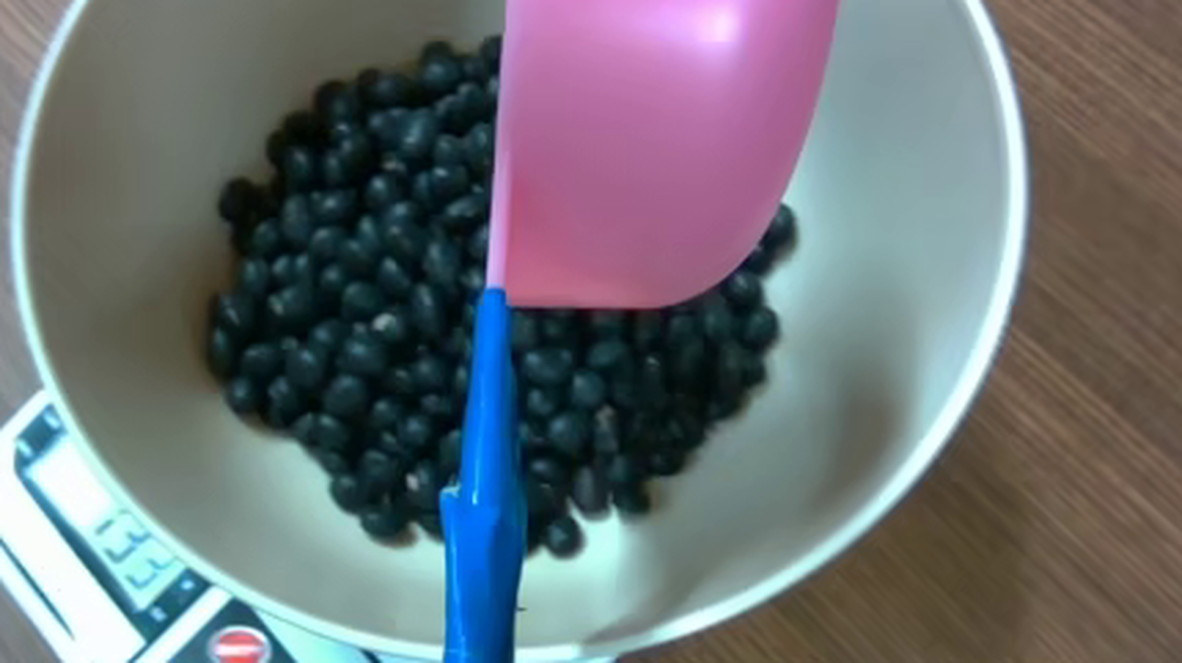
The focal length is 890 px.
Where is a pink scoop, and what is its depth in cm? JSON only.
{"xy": [663, 45], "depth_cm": 10.4}
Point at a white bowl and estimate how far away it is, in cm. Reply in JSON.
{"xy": [204, 37], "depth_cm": 18.3}
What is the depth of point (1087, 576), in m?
0.220
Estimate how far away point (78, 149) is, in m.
0.165
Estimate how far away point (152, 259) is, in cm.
18.4
